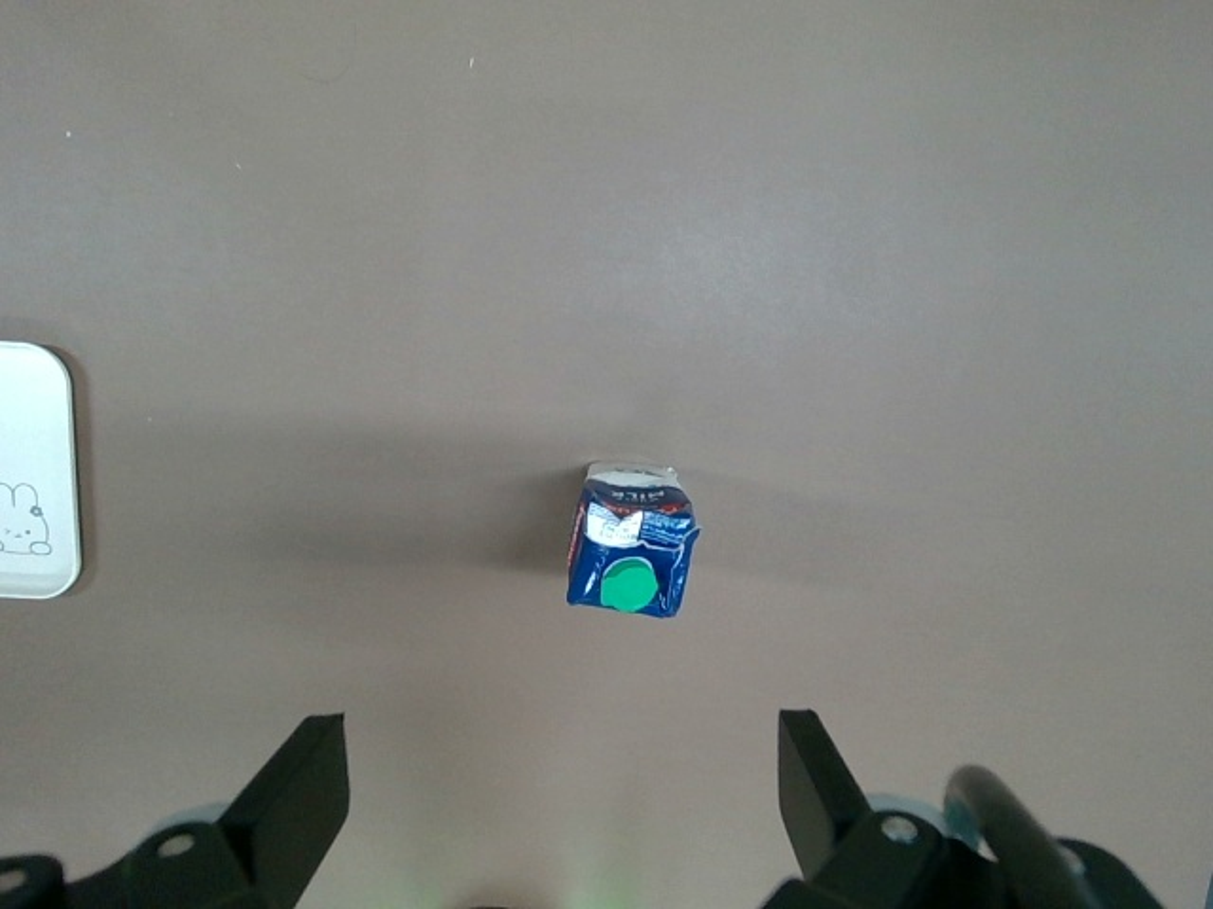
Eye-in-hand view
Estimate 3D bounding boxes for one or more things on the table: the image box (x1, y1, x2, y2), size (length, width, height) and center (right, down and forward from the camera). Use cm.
1. blue small box: [567, 462, 699, 617], [7.1, 7.0, 20.1], [1.5, 4.6, 52.8] cm

